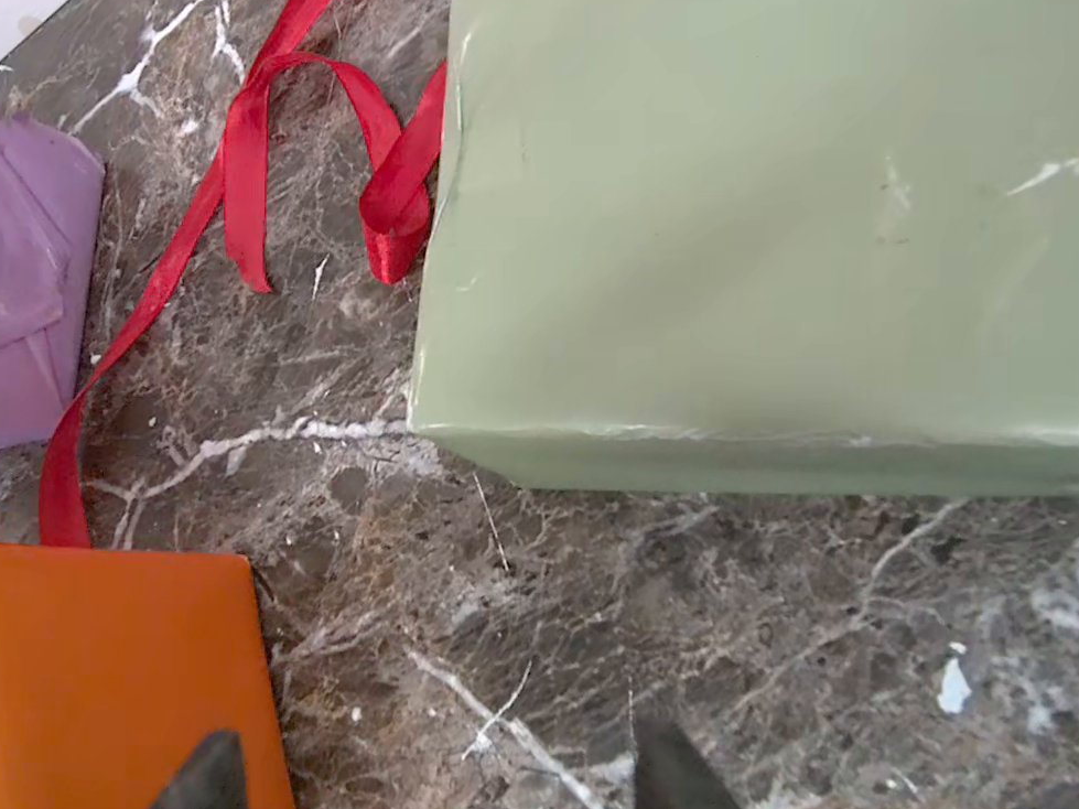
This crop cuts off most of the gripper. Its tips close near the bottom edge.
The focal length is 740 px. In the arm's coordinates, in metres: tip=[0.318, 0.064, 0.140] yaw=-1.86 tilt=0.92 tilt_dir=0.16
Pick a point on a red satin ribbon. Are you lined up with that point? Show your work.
Red satin ribbon: pixel (402, 152)
Where the gripper would land if lowered straight down: (676, 689)
Offset right in the picture ≈ -0.085 m
Offset up in the picture ≈ 0.177 m
Picture right, in the arm's axes = (cos(yaw), sin(yaw)) = (cos(-1.86), sin(-1.86)) = (-0.285, -0.958)
Picture up, in the arm's axes = (-sin(yaw), cos(yaw)) = (0.958, -0.285)
Move = offset right * picture right + offset up * picture up = -0.085 * (-0.285, -0.958) + 0.177 * (0.958, -0.285) = (0.194, 0.031) m
Target = tip + move = (0.318, 0.064) + (0.194, 0.031) = (0.512, 0.095) m
Distance to move = sqrt(0.194^2 + 0.031^2) = 0.196 m
Lined up (within 0.02 m)? 0.196 >= 0.02, so no
